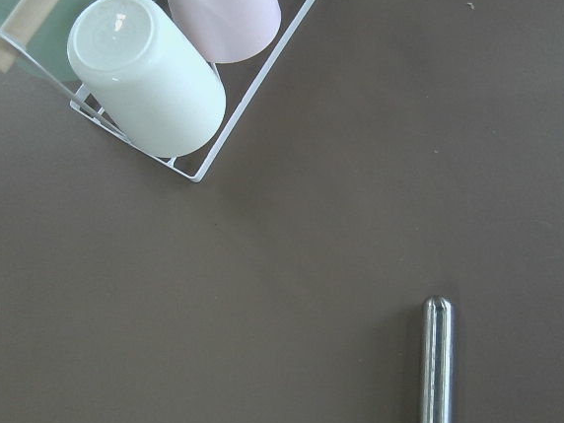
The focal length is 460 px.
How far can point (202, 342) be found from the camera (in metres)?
0.37

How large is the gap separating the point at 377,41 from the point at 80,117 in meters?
0.27

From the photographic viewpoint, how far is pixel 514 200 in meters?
0.37

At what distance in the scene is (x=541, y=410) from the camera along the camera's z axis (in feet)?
1.13

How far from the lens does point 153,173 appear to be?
0.40 metres

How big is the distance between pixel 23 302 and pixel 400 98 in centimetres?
36.3

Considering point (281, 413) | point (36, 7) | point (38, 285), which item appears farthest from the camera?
point (38, 285)

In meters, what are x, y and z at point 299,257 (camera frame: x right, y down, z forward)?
(0.014, 0.038, 0.377)

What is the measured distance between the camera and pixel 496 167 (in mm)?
377

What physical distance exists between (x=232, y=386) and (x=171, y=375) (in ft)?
0.16

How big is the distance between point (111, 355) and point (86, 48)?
0.804 ft

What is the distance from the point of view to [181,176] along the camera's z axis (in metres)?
0.40

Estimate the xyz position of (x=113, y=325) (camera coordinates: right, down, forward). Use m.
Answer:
(-0.138, 0.094, 0.380)

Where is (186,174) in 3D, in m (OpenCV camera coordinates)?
(-0.081, -0.032, 0.396)

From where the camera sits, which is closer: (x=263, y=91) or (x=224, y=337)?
(x=224, y=337)

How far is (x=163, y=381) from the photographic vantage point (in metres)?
0.37

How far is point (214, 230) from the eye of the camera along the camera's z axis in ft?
1.27

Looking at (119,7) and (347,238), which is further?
(347,238)

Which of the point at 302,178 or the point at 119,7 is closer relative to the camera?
the point at 119,7

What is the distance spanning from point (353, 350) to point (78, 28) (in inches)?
11.38

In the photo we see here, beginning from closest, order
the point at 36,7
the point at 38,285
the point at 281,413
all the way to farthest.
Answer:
the point at 36,7 → the point at 281,413 → the point at 38,285

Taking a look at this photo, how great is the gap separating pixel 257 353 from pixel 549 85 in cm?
33.2

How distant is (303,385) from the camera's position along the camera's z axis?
361mm
